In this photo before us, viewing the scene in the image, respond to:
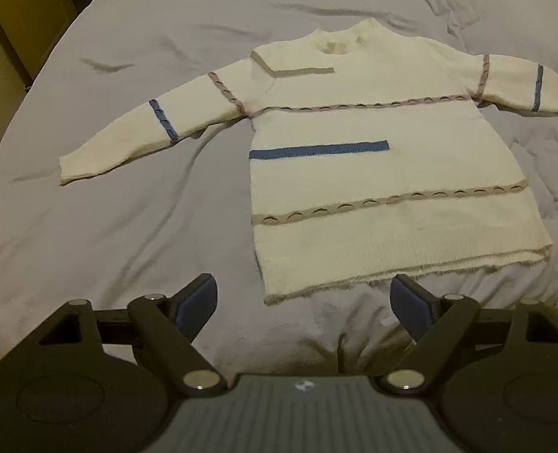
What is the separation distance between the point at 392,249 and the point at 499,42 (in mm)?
628

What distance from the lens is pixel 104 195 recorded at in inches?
21.23

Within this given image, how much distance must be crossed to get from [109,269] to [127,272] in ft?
0.105

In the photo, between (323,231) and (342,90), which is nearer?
(323,231)

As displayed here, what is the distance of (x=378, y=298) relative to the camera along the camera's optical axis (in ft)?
1.385

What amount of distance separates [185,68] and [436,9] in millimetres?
662

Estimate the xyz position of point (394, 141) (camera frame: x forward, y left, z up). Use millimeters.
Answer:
(533, -187, 138)

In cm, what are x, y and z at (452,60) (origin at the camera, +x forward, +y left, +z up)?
(61.3, -36.7, 35.3)

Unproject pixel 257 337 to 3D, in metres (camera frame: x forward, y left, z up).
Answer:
(0.411, 0.028, -0.135)

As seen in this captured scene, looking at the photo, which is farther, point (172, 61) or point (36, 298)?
point (172, 61)

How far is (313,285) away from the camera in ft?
1.416

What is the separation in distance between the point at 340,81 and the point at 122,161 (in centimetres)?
43.3

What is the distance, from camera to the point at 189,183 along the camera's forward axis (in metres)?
0.539

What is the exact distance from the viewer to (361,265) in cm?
43.7

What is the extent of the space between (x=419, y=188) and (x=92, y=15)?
3.680ft

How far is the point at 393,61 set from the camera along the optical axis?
2.070 ft

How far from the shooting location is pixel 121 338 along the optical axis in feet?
0.287

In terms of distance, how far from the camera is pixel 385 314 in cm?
41.6

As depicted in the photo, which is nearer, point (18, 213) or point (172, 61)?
point (18, 213)

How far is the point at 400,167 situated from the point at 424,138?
0.086 m

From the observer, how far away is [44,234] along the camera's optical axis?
1.626 ft
